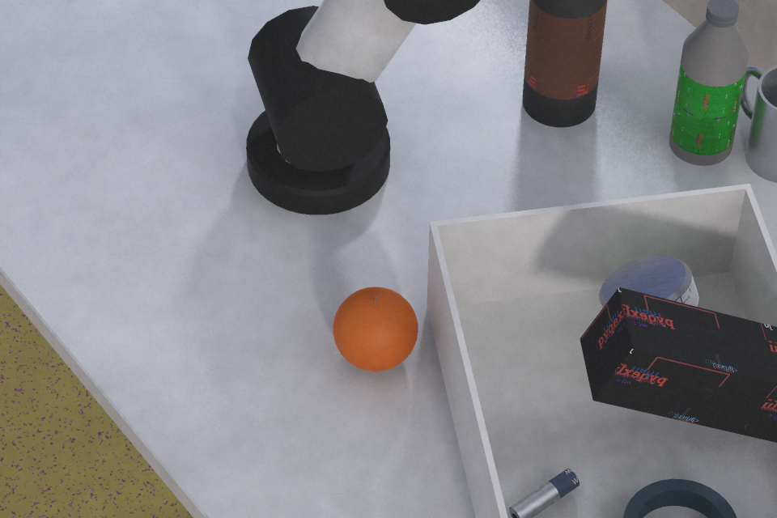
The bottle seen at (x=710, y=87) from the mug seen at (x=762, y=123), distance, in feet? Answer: 0.2
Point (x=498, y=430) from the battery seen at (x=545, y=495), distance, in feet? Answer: 0.3
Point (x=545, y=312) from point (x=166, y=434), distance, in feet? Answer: 1.2
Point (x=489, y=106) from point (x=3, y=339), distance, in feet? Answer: 3.2
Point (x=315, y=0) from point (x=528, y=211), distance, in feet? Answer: 1.6
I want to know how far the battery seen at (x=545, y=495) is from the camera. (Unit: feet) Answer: 6.1
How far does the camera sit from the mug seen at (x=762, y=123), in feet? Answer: 6.9
